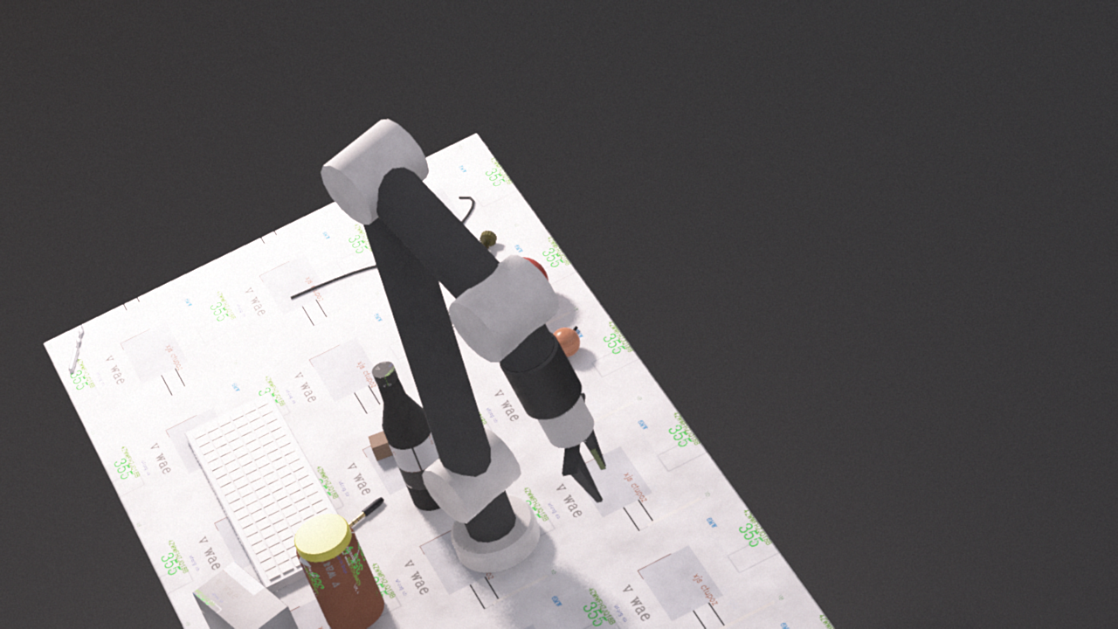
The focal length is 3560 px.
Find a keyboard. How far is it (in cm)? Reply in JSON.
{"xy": [261, 485], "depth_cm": 475.4}
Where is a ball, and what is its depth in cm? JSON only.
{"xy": [568, 341], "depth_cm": 477.9}
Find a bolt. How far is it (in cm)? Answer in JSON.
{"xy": [488, 238], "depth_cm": 500.9}
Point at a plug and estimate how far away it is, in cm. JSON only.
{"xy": [368, 510], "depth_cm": 467.5}
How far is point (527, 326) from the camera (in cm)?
398.5
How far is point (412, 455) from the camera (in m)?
4.59
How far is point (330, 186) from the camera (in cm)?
411.4
